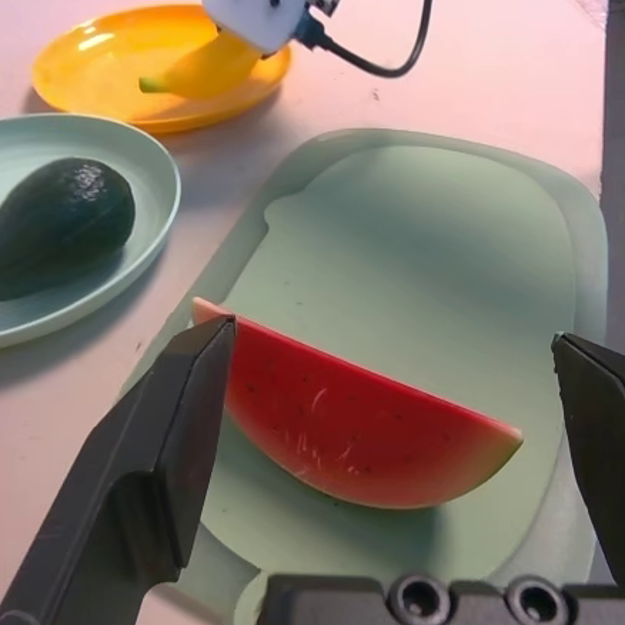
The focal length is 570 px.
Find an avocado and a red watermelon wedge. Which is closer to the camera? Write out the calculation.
Avocado: pixel (67, 219), depth: about 27.6 cm
Red watermelon wedge: pixel (368, 440), depth: about 19.6 cm
Comparison: 19.6 < 27.6
Closer: red watermelon wedge
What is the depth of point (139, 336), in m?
0.281
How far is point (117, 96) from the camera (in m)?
0.428
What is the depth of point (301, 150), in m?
0.388
